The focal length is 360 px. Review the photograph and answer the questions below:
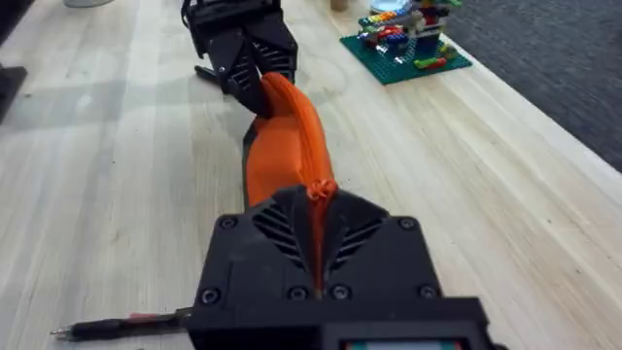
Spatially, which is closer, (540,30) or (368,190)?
(368,190)

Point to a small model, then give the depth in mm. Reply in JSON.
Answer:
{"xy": [408, 34], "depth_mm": 559}

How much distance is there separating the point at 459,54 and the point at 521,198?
303 mm

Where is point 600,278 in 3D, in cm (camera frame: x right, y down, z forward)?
(24.2, 9.3, 30.2)

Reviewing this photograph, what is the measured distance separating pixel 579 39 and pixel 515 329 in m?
3.032

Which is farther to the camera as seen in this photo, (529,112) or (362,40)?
(362,40)

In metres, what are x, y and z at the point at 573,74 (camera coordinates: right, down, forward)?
(1.602, -0.592, 2.197)

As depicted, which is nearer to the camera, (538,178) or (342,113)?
(538,178)

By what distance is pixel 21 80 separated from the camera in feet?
1.772

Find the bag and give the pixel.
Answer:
(287, 146)

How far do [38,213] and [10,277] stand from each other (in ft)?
0.237

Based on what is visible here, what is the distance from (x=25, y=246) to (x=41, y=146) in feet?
0.512

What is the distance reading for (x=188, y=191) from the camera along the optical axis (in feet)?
1.247

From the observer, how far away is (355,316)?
0.324ft

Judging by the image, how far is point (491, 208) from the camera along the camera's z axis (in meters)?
0.357

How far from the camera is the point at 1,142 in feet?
1.442

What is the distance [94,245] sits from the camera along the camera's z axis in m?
0.332

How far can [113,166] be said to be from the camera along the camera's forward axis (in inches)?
16.03

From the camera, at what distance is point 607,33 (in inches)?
101.80
